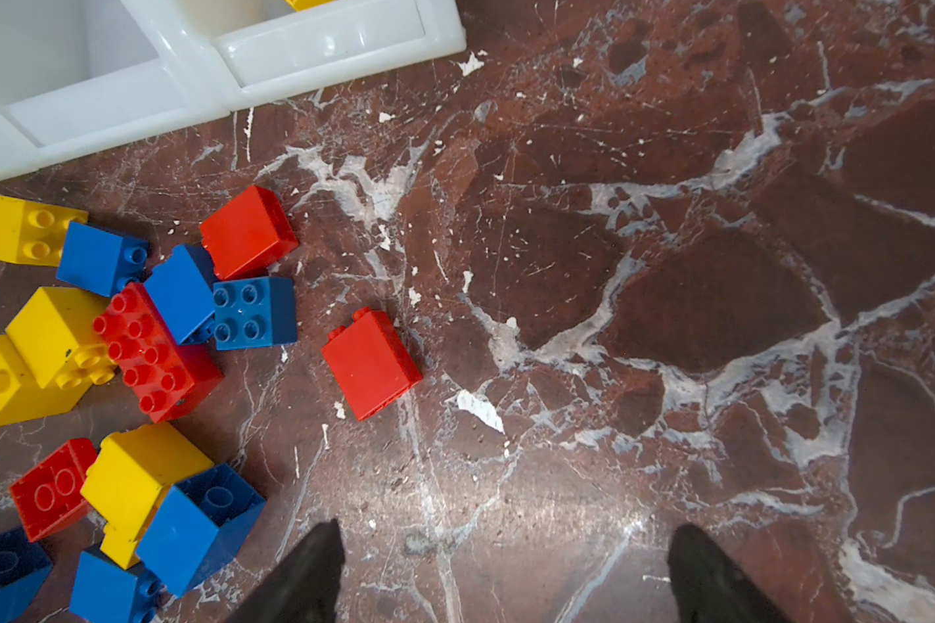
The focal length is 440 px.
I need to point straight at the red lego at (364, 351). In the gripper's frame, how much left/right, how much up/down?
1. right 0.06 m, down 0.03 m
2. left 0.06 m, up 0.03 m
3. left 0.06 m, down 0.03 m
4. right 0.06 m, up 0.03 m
3.
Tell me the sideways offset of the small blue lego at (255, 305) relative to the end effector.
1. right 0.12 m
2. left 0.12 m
2.
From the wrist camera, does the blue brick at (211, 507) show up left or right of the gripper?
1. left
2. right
1.
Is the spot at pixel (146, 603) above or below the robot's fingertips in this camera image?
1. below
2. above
1.
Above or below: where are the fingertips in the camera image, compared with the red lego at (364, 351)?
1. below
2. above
1.
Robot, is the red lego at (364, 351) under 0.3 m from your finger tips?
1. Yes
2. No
1.
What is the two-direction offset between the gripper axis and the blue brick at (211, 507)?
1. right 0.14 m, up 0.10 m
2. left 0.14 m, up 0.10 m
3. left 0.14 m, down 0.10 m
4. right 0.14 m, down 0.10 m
3.
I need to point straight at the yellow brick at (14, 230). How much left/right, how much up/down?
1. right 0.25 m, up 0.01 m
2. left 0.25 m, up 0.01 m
2.
